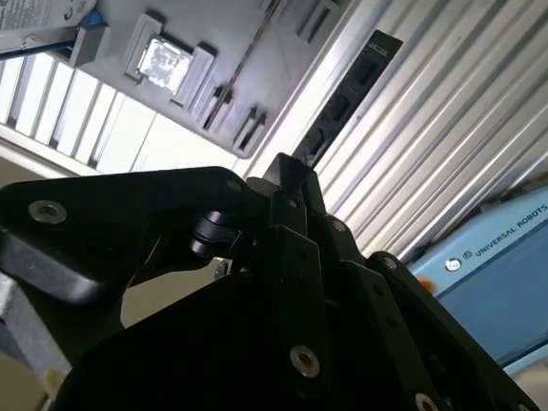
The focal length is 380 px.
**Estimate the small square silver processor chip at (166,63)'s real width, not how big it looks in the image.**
0.036 m.

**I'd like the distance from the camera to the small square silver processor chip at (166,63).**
0.309 m.

